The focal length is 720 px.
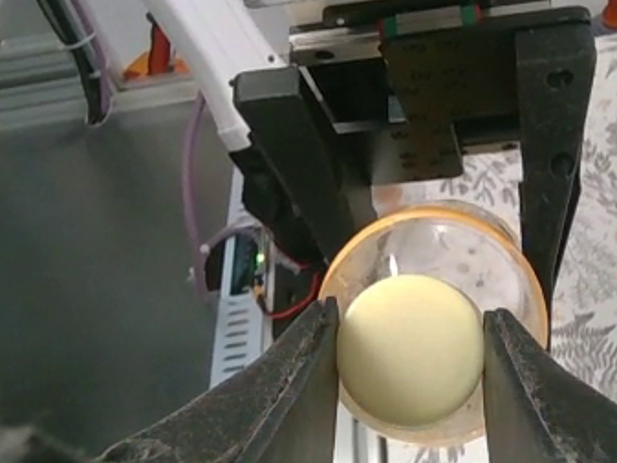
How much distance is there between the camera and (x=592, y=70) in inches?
7.53

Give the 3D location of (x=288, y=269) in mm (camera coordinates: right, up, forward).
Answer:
(-15, -33, 632)

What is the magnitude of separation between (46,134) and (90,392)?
1.241 ft

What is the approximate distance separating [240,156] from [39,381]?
0.260m

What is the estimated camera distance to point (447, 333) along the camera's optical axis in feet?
0.443

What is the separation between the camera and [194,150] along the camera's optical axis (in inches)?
31.00

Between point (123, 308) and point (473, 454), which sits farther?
point (123, 308)

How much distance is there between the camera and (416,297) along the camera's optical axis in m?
0.136

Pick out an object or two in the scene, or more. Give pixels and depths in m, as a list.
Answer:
- pale cap [412, 343]: 0.136 m

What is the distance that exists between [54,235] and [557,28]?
0.640 meters

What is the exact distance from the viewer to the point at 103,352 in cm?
63.0

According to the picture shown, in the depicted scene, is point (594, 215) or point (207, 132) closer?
point (594, 215)

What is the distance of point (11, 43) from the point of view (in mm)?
1035

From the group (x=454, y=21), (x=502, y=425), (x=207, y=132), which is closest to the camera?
(x=502, y=425)

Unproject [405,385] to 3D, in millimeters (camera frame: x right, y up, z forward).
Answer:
(19, -29, 136)

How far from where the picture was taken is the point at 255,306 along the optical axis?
2.038ft

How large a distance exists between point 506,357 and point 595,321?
1.516 feet

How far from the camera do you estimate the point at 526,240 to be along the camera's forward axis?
23.0cm
